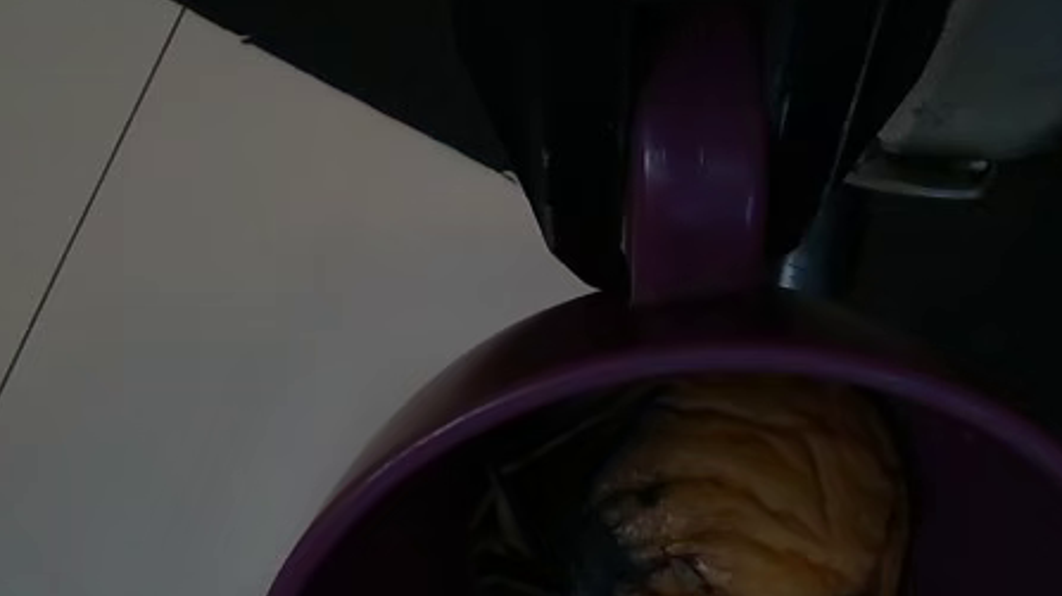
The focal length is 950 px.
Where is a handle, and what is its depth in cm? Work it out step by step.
Position in the image: (699, 117)
Edge pixels: (693, 299), (700, 7)
Size in pixels = √((700 - 693)² + (299 - 7)²) = 292 px
Actual size ≈ 2.4 cm
Distance = focal length × actual size / size in pixels = 950 × 2.4 / 292 = 7.8 cm
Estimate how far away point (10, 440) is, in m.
0.751
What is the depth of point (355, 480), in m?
0.089
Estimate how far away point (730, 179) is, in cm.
7.8
